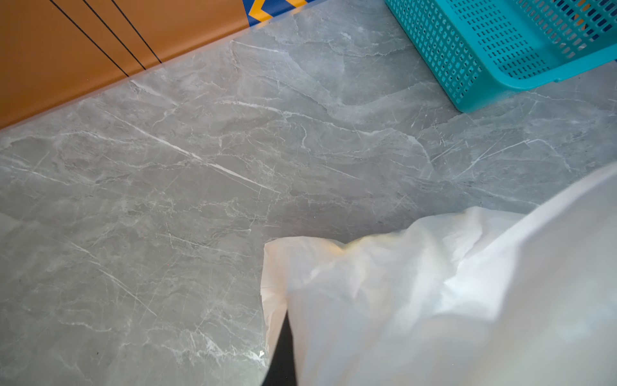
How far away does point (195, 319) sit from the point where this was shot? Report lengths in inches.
11.9 in
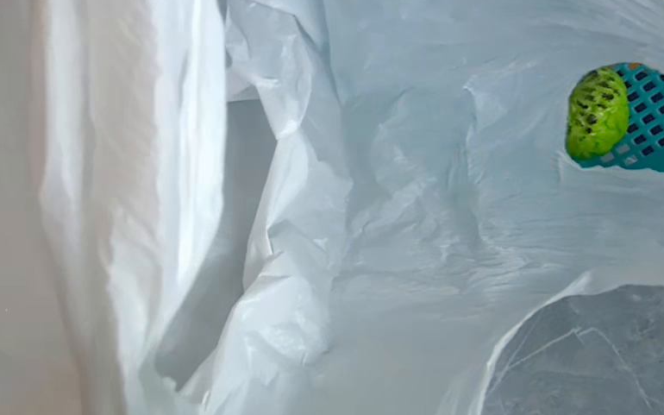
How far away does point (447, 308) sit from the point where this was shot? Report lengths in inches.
13.0 in
